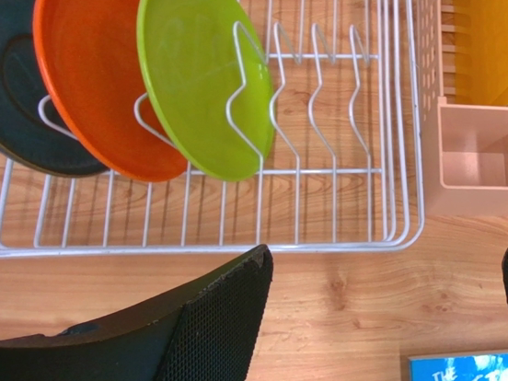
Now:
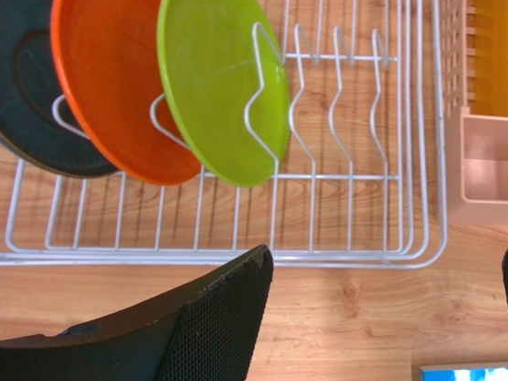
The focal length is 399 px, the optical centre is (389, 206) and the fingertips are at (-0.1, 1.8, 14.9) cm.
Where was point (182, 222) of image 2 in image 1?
[170, 220]
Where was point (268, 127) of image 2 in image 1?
[252, 125]
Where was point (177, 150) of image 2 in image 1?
[163, 148]
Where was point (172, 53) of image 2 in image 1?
[152, 50]
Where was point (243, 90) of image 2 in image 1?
[227, 89]
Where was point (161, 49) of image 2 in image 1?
[141, 46]
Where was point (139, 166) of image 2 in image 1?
[126, 163]
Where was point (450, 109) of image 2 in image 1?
[430, 101]
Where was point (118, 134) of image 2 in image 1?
[105, 134]
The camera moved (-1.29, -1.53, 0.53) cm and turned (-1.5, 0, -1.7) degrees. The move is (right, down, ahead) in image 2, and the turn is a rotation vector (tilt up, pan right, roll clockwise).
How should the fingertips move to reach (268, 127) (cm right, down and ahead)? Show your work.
In image 1: (252, 125)
Lens distortion: small
Corrected for the turn = (252, 125) rotated by (1.5, 0, 1.7) degrees = (254, 110)
Shift in y = 110 − 127 = -17 px
Pixels from centre = 110 − 206 = -96 px
Depth = (focal length × move down − pixels from centre × move ahead) / shift = (399 × (-1.53) − (-96) × 0.53) / (-17) = (-610.47 − (-50.88)) / (-17) = -559.59 / (-17) = 32.9 cm
Right of the camera = (x − centre x) × depth / focal length = (268 − 389) × 32.9 / 399 = -10.0 cm
Down from the camera = (y − centre y) × depth / focal length = (127 − 206) × 32.9 / 399 = -6.5 cm
Offset = (right, down, depth) − fingertips = (-10.0, -6.5, 32.9) − (-0.1, 1.8, 14.9) = (-9.9, -8.3, 18.0) cm
Would the fingertips close on that exact spot? no
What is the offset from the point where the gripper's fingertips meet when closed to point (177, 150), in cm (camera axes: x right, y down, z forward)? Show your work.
In image 1: (163, 148)
Lens distortion: small
Corrected for the turn = (163, 148) rotated by (1.5, 0, 1.7) degrees = (164, 131)
Shift in y = 131 − 150 = -19 px
Pixels from centre = 131 − 206 = -75 px
Depth = (focal length × move down − pixels from centre × move ahead) / shift = (399 × (-1.53) − (-75) × 0.53) / (-19) = (-610.47 − (-39.75)) / (-19) = -570.72 / (-19) = 30.0 cm
Right of the camera ≈ -16.1 cm
Down from the camera ≈ -4.2 cm
Offset = (right, down, depth) − fingertips = (-16.1, -4.2, 30.0) − (-0.1, 1.8, 14.9) = (-16.0, -6.0, 15.1) cm
Would the fingertips close on that exact spot? no
